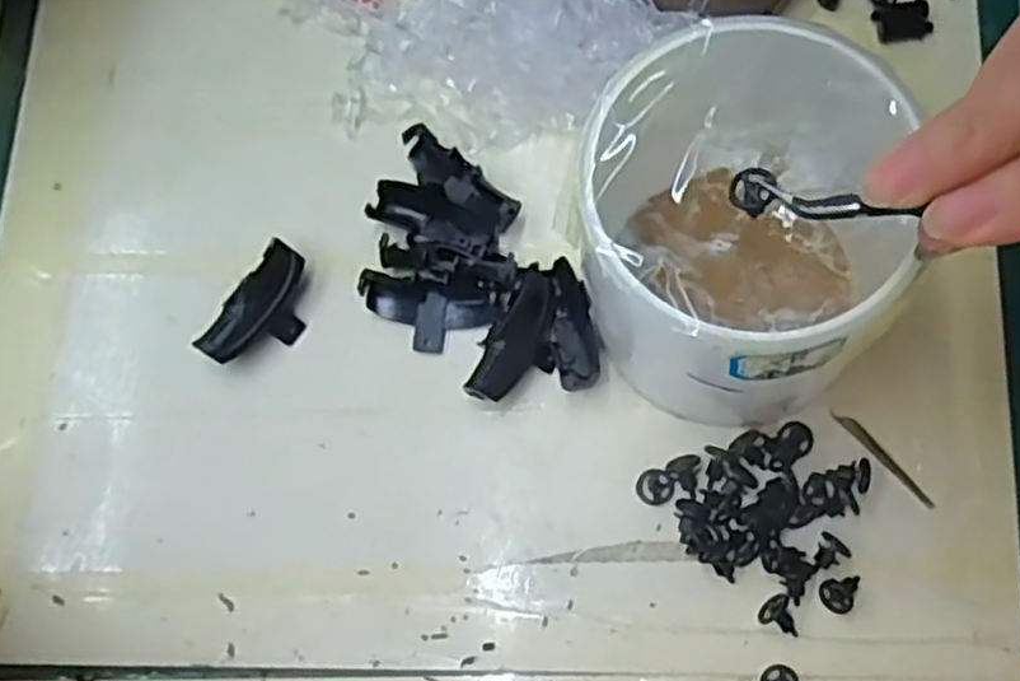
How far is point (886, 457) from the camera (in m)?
0.261
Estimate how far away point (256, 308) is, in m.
0.263
